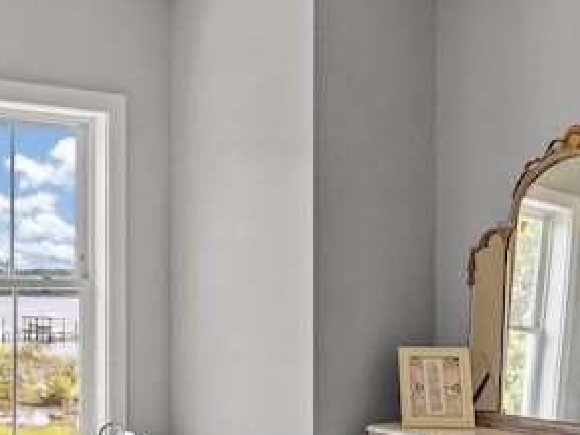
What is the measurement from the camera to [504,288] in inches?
152

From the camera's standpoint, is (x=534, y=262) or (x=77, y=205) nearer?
(x=534, y=262)

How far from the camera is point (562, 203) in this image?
12.1 ft

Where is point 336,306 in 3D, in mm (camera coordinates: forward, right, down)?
(3843, 180, 352)

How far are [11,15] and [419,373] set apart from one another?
7.46 ft

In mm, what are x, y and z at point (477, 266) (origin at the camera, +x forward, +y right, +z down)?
(3964, 743, 197)

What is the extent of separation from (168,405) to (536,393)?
1.75m

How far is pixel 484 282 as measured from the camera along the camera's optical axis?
394 centimetres

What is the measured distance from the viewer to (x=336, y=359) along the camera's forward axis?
3.83m

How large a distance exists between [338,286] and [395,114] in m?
0.77

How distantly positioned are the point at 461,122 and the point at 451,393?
1115 mm

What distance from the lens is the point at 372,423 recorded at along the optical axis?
3.92 m

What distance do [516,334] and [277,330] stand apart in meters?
0.92

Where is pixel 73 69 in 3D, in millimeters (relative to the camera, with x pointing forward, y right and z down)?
(4304, -967, -660)

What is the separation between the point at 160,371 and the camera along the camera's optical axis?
4536 millimetres

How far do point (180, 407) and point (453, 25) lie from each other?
2.09 metres

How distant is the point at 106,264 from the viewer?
4379 millimetres

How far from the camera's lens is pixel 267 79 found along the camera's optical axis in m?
4.08

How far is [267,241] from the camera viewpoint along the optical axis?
13.2 feet
